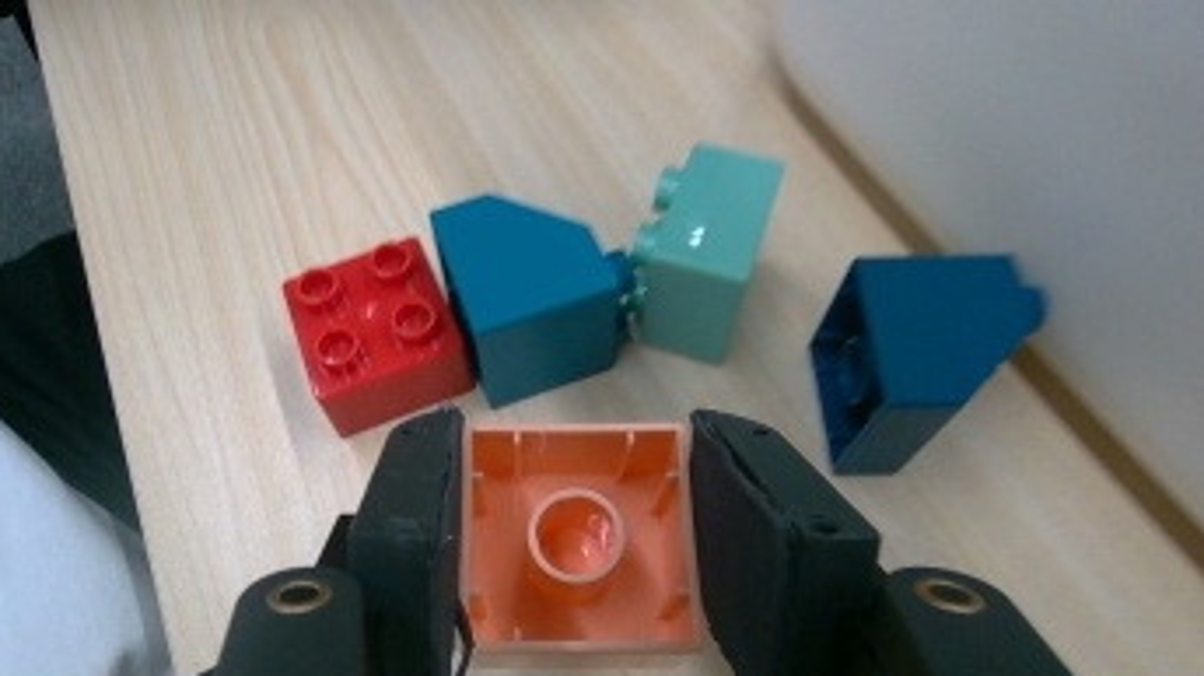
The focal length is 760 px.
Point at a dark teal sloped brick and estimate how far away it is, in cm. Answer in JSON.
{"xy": [523, 295], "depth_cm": 14.2}
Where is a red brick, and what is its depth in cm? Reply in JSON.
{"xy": [372, 334], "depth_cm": 15.6}
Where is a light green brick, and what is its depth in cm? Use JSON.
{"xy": [705, 246], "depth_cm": 14.4}
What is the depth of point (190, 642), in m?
0.15
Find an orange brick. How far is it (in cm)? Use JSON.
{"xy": [575, 541], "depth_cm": 10.8}
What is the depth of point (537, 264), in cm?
14.5
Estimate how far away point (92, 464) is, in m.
0.24
